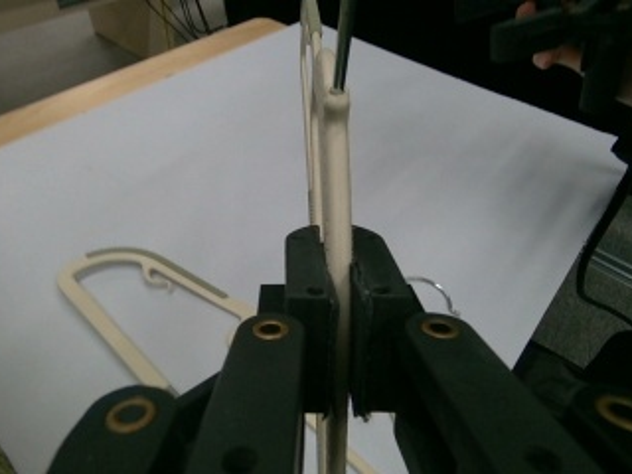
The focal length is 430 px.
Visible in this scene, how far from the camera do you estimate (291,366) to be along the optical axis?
6.2cm

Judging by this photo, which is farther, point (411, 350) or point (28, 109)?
point (28, 109)

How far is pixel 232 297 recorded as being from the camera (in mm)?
327

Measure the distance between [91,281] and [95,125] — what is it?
0.220 m

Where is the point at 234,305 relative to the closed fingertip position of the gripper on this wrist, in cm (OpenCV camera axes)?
(-6.4, 4.4, 20.6)

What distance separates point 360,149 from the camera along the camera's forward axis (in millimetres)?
468

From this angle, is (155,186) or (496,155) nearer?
(155,186)

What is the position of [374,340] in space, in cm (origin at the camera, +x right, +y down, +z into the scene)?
(1.0, 1.8, 7.6)

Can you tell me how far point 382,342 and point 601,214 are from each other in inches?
17.30

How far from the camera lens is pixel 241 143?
1.506 feet

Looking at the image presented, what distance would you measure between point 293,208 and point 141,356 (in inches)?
7.28

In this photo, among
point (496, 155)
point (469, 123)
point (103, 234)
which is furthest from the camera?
point (469, 123)

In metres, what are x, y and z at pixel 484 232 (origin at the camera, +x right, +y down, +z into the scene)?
(0.152, -0.005, 0.398)

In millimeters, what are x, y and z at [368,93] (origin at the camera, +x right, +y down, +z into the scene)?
(65, -181, 548)

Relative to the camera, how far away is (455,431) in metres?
0.054

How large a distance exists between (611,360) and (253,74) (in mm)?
534

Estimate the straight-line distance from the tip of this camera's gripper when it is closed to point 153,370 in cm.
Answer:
21.7

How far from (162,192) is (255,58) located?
291 mm

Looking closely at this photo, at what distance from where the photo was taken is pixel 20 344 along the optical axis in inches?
11.16

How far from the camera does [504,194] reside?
0.435 metres

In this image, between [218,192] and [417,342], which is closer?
[417,342]

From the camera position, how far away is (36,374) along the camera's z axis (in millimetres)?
272

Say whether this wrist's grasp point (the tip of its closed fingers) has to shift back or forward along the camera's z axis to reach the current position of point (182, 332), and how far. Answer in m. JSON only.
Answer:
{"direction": "forward", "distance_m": 0.189}

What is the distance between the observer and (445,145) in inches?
19.08

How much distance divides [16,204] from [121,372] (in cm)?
20.9

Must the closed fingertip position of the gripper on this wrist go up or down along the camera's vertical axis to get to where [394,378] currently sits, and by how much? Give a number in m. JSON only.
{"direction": "down", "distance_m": 0.017}

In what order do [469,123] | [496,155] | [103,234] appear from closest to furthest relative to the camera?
1. [103,234]
2. [496,155]
3. [469,123]
